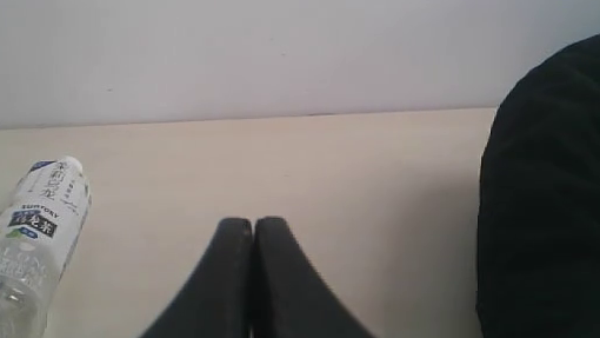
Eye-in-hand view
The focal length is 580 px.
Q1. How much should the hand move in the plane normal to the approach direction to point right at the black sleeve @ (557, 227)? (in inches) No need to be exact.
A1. Move 6 inches right and 4 inches down.

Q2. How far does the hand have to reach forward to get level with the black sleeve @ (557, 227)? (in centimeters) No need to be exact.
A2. Something like 16 centimeters.

